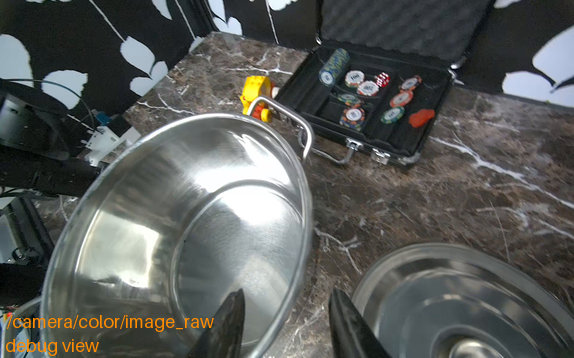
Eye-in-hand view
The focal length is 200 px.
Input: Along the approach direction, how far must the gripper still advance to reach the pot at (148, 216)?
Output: 184 millimeters
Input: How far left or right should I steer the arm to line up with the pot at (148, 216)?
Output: left 205 millimeters
